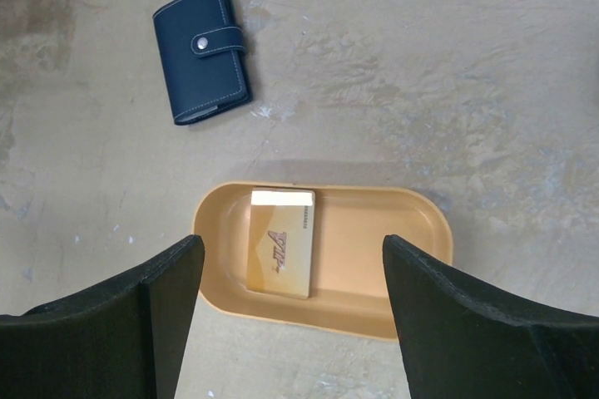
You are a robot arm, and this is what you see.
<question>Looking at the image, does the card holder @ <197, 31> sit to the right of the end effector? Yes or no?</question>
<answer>no</answer>
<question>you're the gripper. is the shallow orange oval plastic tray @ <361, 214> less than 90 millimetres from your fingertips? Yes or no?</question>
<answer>no</answer>
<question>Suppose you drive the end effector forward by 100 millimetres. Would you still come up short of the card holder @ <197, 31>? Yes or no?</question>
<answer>yes</answer>
